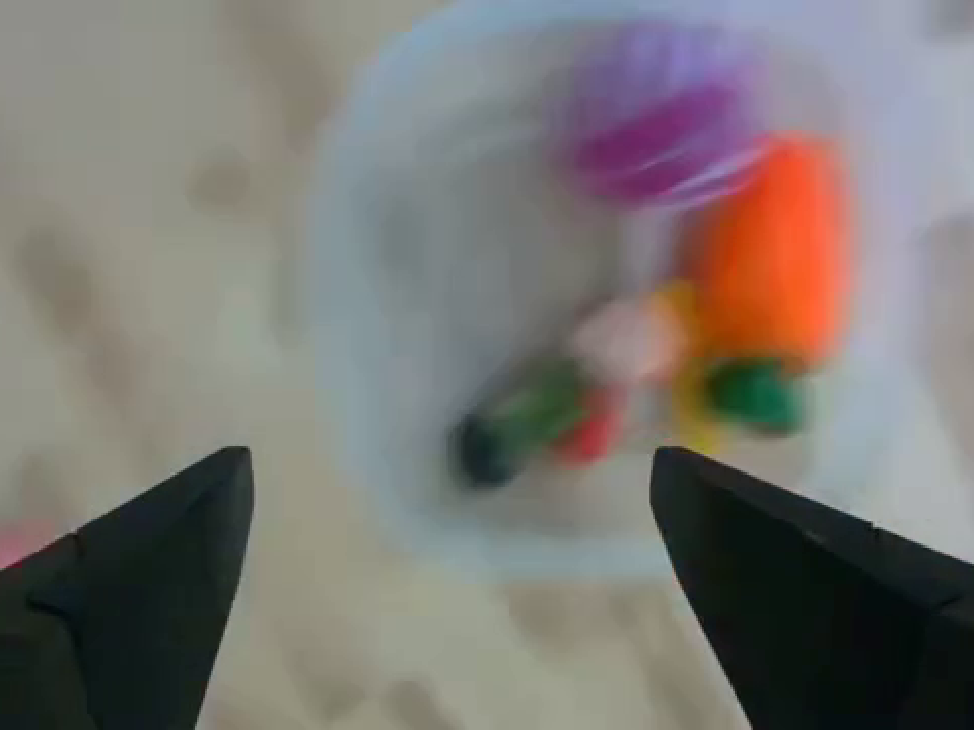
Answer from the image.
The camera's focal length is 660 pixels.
Q: Hit the orange carrot near (772, 240) sideways toward the farthest side edge of the frame. Which way is that, left or right?
A: left
Q: In pixel coordinates where y counts downward from the top row, which of the orange carrot near (772, 240) or the purple ball near (668, 102) has the larger y value?
A: the orange carrot
